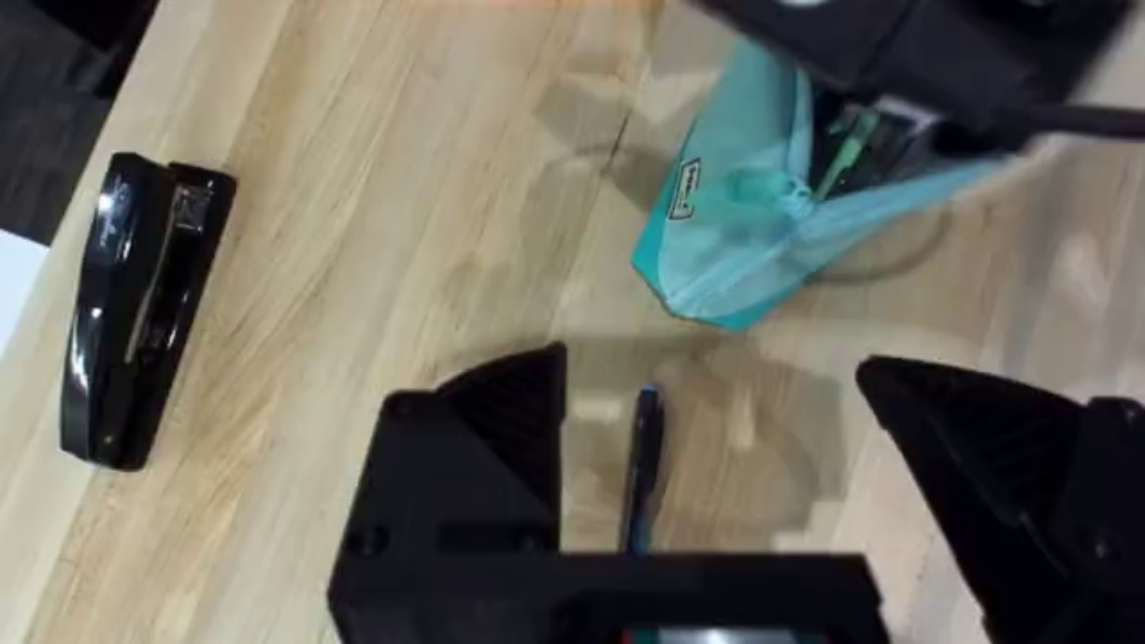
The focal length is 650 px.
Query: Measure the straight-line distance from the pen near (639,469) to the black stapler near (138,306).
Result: I'd say 29.1 cm.
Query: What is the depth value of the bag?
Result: Close to 28.4 cm.
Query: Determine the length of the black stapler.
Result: My estimate is 17.1 cm.
